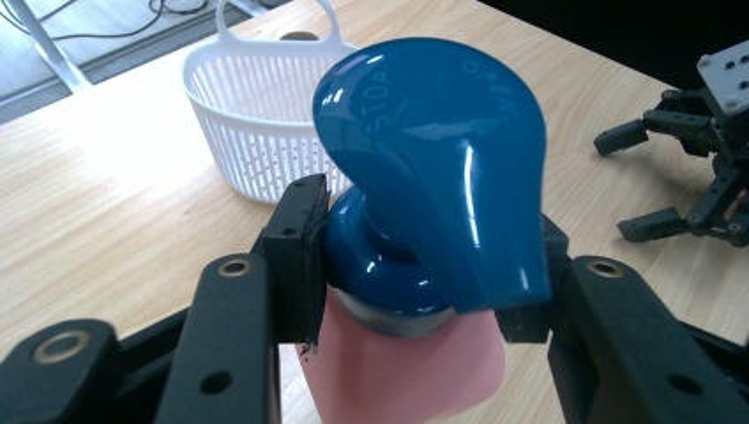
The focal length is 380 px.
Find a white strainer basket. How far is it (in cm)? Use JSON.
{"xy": [251, 78], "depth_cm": 31.4}
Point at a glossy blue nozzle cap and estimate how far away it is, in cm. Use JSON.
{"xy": [428, 110], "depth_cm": 6.5}
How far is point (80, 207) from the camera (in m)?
0.308
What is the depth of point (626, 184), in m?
0.347
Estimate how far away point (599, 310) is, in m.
0.063
